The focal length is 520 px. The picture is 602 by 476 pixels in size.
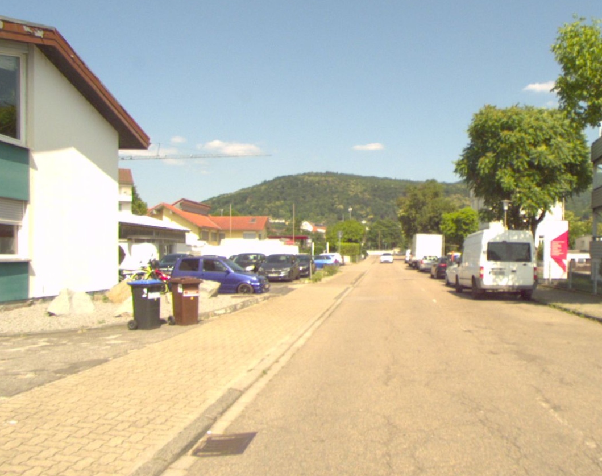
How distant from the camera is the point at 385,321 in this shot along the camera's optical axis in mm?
12702

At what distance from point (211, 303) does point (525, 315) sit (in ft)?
28.8

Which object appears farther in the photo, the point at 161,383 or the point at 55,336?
the point at 55,336

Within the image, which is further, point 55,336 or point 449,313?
point 449,313

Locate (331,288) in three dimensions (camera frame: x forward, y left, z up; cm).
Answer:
(2414, -168, -237)

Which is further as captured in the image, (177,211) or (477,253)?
(177,211)

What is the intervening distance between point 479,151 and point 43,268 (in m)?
26.6

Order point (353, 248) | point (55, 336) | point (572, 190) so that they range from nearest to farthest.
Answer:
point (55, 336) → point (572, 190) → point (353, 248)

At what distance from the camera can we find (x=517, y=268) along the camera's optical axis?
15.8 meters

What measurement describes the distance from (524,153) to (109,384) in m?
29.1

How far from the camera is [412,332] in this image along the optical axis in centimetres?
1054

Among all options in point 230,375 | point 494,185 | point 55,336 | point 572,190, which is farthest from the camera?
point 572,190

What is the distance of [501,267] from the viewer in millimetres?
15905

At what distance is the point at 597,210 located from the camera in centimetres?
3008

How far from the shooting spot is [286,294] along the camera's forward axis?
2067 cm

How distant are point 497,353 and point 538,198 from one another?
2523cm

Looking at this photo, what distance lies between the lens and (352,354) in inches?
346

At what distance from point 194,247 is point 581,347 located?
150ft

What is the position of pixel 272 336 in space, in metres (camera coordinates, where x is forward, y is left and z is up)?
(10.50, 0.45, -1.98)

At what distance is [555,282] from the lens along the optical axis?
20.1 meters

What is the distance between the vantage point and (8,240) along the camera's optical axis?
13.9m

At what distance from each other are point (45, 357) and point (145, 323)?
1.84m

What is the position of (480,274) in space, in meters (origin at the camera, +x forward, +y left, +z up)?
(15.99, -5.93, -1.19)
